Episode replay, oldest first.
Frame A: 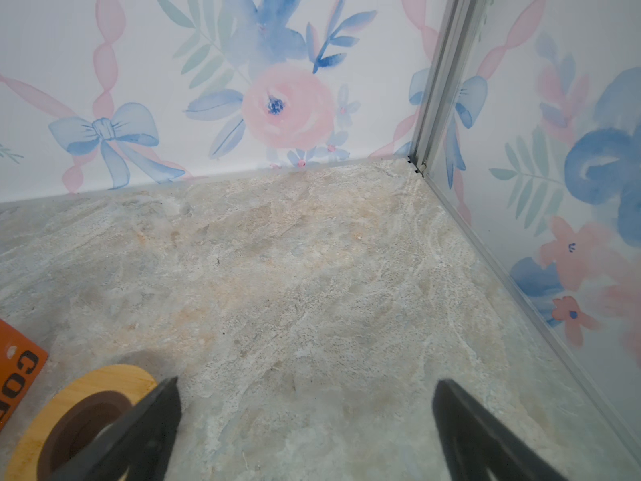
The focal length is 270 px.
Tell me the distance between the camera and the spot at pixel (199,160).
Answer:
Around 44.5 centimeters.
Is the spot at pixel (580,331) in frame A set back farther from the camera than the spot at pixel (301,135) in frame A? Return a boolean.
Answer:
False
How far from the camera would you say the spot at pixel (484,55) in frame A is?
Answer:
I'd say 36.5 centimeters.
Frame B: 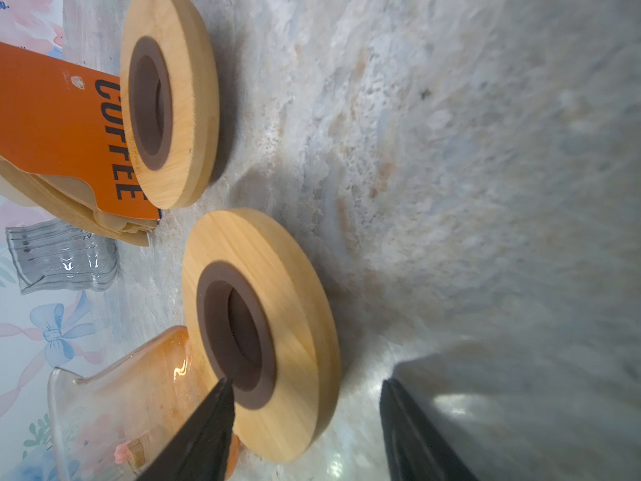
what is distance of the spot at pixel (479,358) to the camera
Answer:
About 7.7 centimeters.
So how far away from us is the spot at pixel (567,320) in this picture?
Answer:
About 6.4 centimeters.
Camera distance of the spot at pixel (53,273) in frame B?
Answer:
Around 30.5 centimeters.
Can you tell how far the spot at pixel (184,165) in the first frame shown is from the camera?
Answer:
44.5 centimeters, roughly.
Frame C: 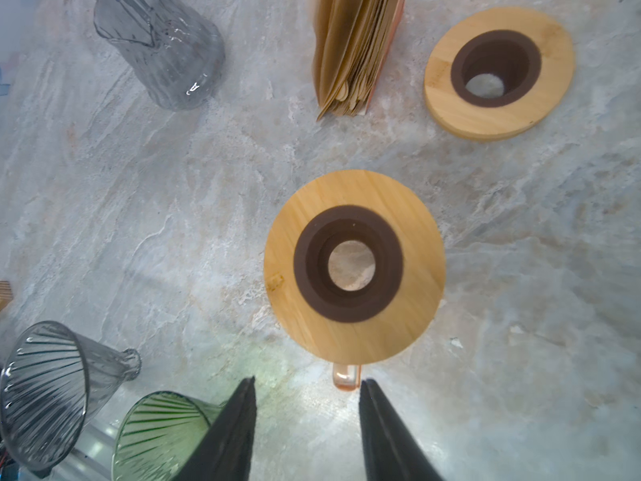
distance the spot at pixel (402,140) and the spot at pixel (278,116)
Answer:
It comes to 13.4 centimeters.
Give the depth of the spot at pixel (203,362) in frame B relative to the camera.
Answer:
Looks like 13.8 centimeters.
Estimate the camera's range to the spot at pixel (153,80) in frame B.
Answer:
Depth: 14.6 centimeters.
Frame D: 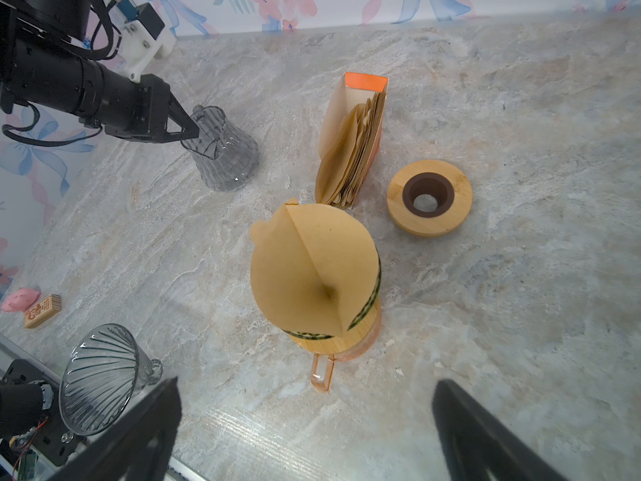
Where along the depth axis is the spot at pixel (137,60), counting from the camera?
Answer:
Close to 32.0 centimeters.
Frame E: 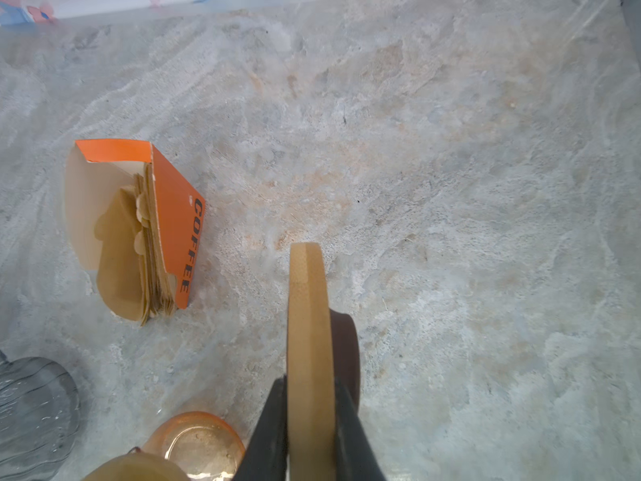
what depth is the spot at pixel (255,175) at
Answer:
I'd say 30.0 centimeters.
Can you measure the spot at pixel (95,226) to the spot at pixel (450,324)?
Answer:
Roughly 31.1 centimeters.
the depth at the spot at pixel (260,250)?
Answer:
Around 28.2 centimeters.
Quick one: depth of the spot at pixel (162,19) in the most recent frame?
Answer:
Depth: 35.0 centimeters.
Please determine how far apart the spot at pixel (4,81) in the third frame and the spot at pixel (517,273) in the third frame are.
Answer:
About 85.2 centimeters apart.
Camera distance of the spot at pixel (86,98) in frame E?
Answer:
The depth is 33.1 centimeters.
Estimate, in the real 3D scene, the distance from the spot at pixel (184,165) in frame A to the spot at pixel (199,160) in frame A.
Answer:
Roughly 2.6 centimeters.
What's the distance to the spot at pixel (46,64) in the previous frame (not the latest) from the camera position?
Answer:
It's 23.8 centimeters away.
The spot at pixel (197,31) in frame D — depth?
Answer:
It's about 67.5 centimeters away.
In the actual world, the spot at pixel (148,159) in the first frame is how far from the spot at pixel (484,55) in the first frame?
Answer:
I'd say 51.1 centimeters.
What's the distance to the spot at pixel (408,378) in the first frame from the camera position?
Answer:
About 24.1 centimeters.
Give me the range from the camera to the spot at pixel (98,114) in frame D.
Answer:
It's roughly 28.7 centimeters from the lens.
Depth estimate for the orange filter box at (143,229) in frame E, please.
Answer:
19.7 centimeters from the camera.
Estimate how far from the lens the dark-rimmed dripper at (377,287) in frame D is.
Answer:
The camera is 18.9 centimeters from the dark-rimmed dripper at (377,287) in frame D.
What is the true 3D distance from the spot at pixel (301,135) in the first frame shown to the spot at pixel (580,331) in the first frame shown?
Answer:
Looks like 42.6 centimeters.
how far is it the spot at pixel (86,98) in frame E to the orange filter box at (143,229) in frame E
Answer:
That's roughly 26.9 centimeters.
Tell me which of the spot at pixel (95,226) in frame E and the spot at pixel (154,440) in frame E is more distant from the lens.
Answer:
It's the spot at pixel (154,440) in frame E.
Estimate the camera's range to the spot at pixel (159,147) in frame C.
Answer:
Depth: 33.1 centimeters.
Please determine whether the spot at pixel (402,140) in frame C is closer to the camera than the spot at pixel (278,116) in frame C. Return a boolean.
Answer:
True
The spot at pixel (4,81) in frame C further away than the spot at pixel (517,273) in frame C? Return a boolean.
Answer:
True
